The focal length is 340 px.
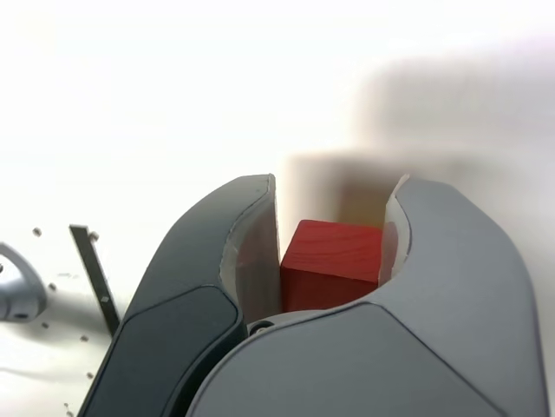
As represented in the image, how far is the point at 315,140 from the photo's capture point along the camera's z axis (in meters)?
0.208

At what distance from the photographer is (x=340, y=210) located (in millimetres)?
225

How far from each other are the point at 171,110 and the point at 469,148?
18.4 centimetres

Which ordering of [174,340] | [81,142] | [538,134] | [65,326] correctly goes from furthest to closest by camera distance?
[65,326] → [81,142] → [538,134] → [174,340]

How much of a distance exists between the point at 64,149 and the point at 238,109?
0.495ft

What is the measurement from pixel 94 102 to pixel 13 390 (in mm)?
471

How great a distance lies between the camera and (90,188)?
27.2 cm

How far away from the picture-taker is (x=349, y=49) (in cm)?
18.1

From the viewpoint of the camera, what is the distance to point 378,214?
0.219m

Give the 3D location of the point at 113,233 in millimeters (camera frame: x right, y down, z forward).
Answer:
(-138, 21, 287)

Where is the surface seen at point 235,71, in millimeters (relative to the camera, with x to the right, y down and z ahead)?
(-24, -82, 202)

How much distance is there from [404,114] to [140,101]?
168 millimetres

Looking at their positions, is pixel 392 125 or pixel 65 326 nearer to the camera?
pixel 392 125

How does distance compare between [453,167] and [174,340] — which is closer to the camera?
[174,340]

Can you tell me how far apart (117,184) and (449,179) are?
23.5 cm

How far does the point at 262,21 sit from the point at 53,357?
0.443 m

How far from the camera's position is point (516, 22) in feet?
0.519

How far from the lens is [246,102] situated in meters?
0.209

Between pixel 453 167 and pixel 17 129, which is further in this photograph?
pixel 17 129

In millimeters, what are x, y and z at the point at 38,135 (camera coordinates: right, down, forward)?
(-184, -58, 262)

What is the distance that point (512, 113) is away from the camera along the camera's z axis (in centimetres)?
17.5

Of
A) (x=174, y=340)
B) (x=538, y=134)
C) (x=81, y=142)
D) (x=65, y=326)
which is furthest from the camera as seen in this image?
(x=65, y=326)

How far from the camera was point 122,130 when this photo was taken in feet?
0.789
